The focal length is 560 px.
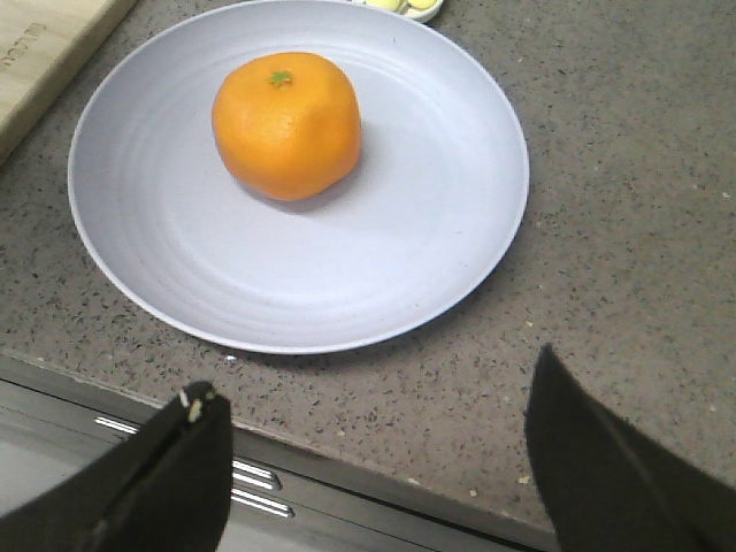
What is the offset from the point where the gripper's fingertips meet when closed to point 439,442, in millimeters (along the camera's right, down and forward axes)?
(30, 46, 130)

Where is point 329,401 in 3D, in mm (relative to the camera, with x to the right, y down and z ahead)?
(-16, 62, 254)

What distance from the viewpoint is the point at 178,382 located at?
0.258 m

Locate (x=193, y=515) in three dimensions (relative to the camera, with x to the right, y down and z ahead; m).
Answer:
(-0.029, 0.042, 0.096)

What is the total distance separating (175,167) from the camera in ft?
1.030

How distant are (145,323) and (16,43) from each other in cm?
19.7

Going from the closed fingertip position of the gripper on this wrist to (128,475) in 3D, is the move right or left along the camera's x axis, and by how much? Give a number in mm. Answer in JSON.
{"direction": "left", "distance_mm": 36}

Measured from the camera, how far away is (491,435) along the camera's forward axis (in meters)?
0.249

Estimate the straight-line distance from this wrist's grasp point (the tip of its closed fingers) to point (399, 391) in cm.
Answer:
14.4

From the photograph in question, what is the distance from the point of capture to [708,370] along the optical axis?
270mm

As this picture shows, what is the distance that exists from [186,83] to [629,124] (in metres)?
0.266

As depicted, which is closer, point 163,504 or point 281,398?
point 163,504

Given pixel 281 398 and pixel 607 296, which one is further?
pixel 607 296

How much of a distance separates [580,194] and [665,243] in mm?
50

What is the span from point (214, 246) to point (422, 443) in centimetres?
14.1

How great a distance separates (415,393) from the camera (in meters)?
0.257

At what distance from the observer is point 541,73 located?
0.367 meters

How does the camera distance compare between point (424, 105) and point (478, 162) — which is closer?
point (478, 162)

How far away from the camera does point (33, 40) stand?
0.337 metres

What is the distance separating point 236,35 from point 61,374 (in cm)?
21.4

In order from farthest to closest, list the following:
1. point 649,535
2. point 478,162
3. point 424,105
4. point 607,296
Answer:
point 424,105 > point 478,162 > point 607,296 > point 649,535

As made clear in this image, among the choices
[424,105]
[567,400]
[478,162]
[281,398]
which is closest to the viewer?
[567,400]

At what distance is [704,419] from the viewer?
0.846ft

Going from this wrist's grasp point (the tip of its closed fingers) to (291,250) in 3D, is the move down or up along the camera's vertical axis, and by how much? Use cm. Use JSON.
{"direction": "up", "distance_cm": 3.8}

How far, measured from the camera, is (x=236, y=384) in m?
0.257

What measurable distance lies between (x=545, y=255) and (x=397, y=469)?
13.6cm

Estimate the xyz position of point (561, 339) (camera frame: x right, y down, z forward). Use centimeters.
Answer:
(9.5, 3.7, 27.4)
